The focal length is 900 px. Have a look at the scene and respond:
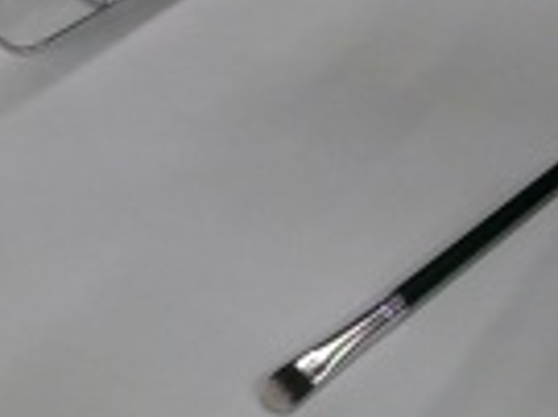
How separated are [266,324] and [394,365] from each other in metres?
0.038

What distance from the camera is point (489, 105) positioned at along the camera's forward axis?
0.348 meters

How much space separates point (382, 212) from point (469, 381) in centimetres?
6.3

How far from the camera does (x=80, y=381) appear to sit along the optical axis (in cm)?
23.7

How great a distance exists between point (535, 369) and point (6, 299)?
15.3 cm

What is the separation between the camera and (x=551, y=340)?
0.279 metres

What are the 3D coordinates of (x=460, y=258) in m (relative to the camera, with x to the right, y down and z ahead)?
(0.055, 0.015, 0.290)

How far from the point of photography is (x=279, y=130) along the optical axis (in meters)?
0.317

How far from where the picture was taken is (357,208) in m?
0.299

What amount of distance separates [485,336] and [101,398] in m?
0.115

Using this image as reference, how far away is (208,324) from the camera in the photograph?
258mm

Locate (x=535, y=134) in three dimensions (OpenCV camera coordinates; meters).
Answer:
(0.091, -0.027, 0.340)

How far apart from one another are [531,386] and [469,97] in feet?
0.404

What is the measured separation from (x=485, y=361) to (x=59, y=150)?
5.79 inches

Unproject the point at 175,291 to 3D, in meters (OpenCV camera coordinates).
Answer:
(-0.031, 0.024, 0.263)

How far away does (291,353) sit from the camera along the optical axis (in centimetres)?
25.7

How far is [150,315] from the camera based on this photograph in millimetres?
255

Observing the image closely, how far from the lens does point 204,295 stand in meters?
0.264
